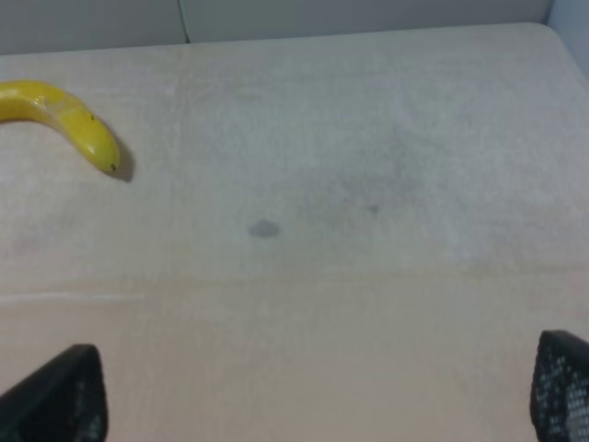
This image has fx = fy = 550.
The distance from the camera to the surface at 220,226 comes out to 46.6 cm.
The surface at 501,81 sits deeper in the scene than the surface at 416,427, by 24.0 cm.
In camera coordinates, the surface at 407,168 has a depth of 50.3 cm.
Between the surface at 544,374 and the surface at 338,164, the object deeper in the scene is the surface at 338,164.
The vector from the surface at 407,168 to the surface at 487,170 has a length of 7.0 cm.
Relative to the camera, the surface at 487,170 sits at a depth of 49.7 cm.
